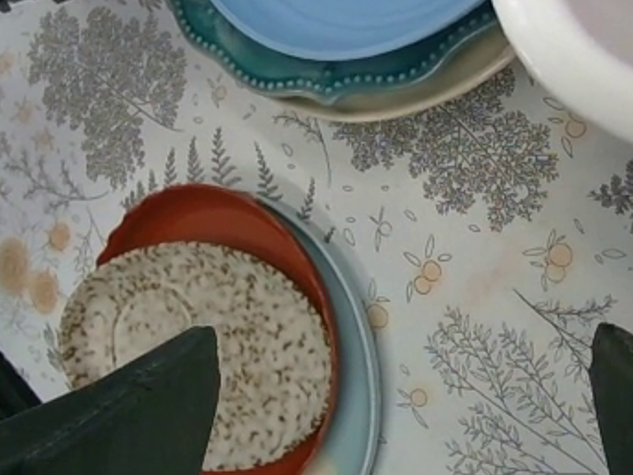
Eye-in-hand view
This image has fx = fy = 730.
distance from the pale cream plate at (411,96) to the spot at pixel (194,194) = 14.9 centimeters
